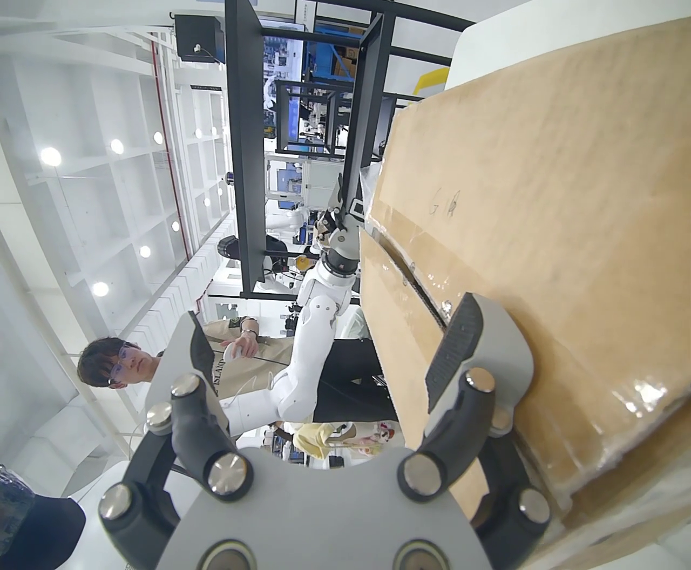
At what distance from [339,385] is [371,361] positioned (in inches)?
6.34

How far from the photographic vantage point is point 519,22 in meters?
0.303

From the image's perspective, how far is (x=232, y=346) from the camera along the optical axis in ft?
3.233

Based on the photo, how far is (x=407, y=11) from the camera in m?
0.501

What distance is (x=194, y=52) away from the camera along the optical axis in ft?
8.538

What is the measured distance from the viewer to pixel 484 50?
0.375m

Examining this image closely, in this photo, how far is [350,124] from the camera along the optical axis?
88.8cm

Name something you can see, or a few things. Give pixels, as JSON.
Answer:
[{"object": "box", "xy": [541, 215]}]

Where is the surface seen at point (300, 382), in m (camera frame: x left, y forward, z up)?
(0.090, 0.576, -0.229)

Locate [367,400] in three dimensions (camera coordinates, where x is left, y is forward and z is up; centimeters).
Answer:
(-10.0, 99.3, -46.5)

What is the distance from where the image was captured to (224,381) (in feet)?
3.202

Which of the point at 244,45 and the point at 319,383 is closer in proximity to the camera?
the point at 244,45

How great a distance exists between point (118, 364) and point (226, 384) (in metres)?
0.423

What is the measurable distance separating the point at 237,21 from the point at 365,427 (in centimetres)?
145.2

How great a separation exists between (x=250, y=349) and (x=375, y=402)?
52.3cm

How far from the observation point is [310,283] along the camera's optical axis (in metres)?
0.504
